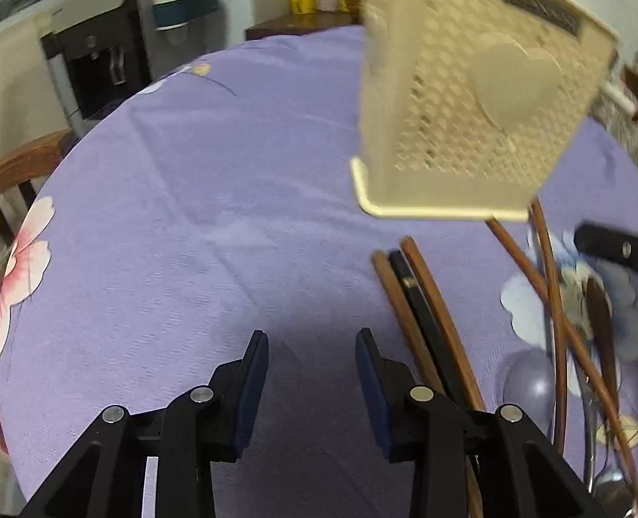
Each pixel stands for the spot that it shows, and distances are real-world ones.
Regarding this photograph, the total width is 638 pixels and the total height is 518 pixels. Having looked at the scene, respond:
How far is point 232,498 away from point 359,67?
426 mm

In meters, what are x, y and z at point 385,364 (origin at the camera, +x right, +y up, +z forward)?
(0.021, -0.033, 0.089)

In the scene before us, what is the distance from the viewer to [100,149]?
0.233 m

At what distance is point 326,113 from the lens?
25.9 centimetres

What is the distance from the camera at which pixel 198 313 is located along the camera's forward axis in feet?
0.457

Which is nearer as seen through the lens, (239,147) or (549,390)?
(549,390)

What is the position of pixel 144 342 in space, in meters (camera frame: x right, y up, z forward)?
(-0.085, -0.041, 0.128)

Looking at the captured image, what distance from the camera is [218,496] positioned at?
90 mm

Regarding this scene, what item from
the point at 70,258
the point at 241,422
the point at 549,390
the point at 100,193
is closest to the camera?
the point at 241,422

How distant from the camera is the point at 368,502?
0.091 m

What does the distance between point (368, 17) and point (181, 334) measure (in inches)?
7.43

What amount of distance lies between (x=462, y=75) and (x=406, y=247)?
0.314ft

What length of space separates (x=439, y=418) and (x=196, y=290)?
12.7 centimetres

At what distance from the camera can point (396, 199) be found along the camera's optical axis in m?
0.177

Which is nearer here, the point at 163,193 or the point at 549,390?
the point at 549,390

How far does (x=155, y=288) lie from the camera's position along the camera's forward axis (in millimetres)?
146

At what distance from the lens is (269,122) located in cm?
24.8

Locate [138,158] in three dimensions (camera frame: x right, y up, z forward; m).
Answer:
(-0.154, 0.086, 0.218)

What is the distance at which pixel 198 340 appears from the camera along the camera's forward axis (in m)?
0.131

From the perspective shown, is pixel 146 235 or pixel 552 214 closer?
pixel 146 235

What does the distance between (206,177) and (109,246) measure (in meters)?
0.083

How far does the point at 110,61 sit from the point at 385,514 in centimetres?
90.5

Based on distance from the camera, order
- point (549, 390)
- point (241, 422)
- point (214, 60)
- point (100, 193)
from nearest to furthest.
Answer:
point (241, 422), point (549, 390), point (100, 193), point (214, 60)
